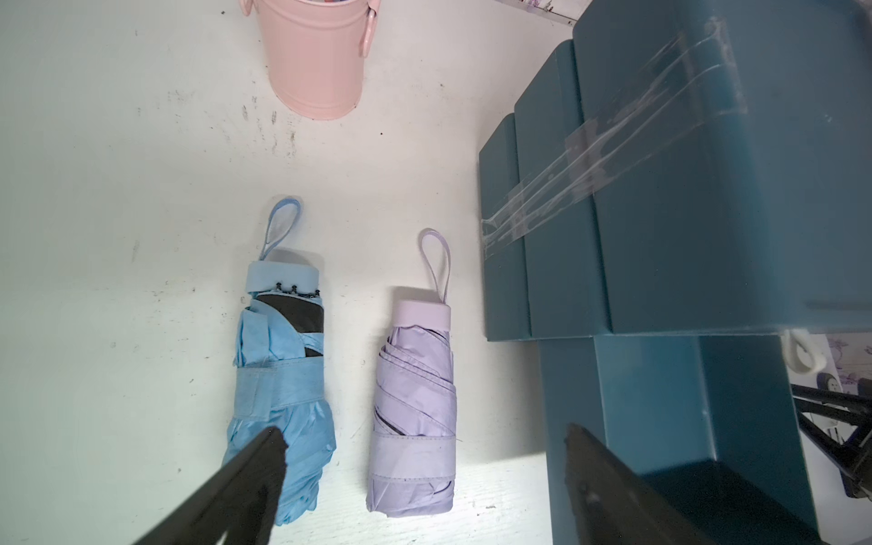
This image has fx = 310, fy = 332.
Projected onto the approach axis, the distance from the fingertips to the lilac umbrella seen at (412,414) comes to 0.109 meters.
I need to move sideways to line up with the lilac umbrella seen at (412,414), and the move is 0.014 meters left.
